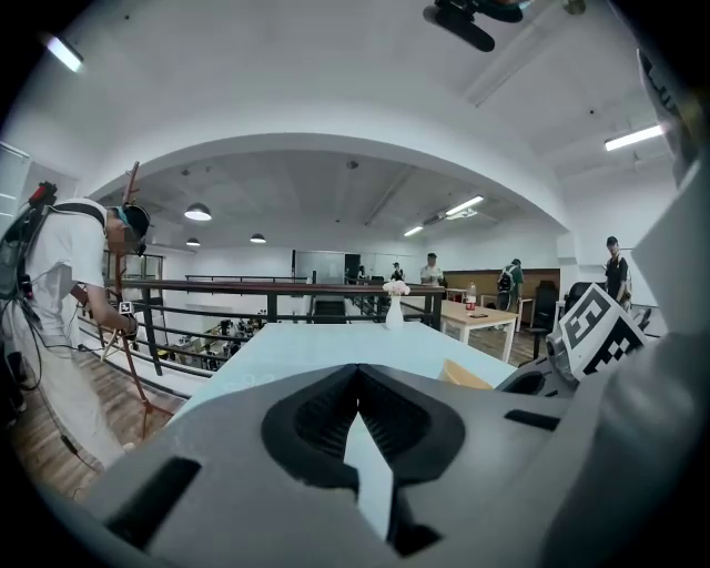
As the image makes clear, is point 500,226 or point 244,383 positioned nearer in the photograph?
point 244,383

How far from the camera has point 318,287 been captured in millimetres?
1122

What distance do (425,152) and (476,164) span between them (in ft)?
2.11

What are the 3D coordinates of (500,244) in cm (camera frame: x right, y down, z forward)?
(400.9, -107.4, 366.6)

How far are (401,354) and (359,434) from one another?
40.6cm

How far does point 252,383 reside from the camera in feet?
1.26

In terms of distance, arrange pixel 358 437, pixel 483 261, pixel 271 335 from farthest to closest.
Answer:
pixel 483 261, pixel 271 335, pixel 358 437

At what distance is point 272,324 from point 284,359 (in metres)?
0.48

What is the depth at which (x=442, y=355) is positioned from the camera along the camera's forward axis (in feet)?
1.97

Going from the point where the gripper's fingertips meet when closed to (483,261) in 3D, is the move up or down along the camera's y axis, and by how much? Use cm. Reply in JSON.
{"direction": "up", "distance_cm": 71.6}

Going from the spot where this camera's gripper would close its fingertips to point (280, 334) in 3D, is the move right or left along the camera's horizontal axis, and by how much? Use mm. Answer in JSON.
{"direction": "left", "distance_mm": 386}

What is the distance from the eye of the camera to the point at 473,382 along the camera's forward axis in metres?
0.25

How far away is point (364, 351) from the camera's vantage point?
0.66 metres

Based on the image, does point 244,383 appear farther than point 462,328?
No

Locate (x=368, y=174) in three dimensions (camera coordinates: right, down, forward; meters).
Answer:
(0.343, -2.600, 3.566)

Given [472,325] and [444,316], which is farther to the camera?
[444,316]

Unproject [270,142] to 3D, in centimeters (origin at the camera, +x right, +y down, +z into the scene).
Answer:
(-68.8, -115.6, 104.0)

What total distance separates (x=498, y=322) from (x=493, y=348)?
1.81 m

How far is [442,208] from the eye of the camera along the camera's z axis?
460.4cm

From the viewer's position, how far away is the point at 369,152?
1223 mm

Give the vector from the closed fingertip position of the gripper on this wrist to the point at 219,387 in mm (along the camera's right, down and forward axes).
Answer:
(-370, 225, 222)

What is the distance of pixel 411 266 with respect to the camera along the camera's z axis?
6.04m

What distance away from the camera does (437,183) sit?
11.329 feet

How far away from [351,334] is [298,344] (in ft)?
0.92

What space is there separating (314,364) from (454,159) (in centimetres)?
191.4

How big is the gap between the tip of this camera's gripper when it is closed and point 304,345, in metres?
0.65

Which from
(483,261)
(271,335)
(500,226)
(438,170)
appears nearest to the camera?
(271,335)
